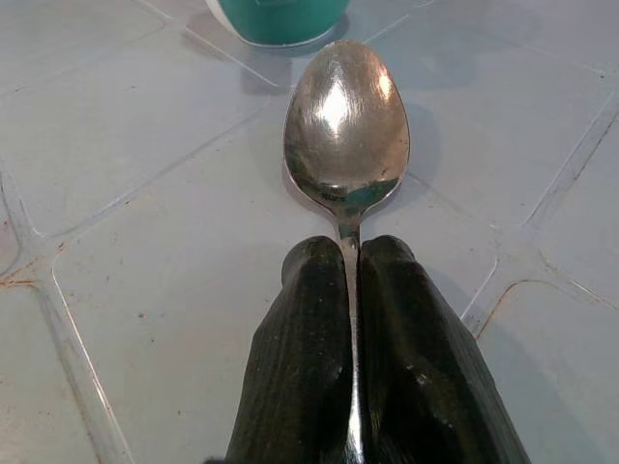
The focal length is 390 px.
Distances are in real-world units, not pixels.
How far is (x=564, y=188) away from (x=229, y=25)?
0.528 ft

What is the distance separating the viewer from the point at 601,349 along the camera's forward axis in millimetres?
92

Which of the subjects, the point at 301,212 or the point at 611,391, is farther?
the point at 301,212

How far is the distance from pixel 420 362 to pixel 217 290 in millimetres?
62

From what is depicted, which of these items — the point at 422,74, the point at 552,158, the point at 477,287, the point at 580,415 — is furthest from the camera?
the point at 422,74

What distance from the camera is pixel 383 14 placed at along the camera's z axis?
8.53 inches

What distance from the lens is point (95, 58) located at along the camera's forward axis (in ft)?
0.650

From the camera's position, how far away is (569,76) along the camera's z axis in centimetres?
16.9

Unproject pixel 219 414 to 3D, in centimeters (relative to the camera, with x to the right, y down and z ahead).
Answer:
(-1.9, 4.0, 8.5)

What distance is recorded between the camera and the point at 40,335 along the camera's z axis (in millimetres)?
99

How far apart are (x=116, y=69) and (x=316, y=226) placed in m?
0.140

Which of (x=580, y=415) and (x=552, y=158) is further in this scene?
(x=552, y=158)

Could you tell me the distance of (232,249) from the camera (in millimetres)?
114

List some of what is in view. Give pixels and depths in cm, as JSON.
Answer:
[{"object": "steel spoon", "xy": [347, 127], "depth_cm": 12.2}]

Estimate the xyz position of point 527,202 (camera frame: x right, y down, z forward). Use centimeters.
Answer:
(6.9, -0.8, 12.2)

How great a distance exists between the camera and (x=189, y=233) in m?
0.119

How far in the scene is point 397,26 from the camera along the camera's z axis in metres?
0.205

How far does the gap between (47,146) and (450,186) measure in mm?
148
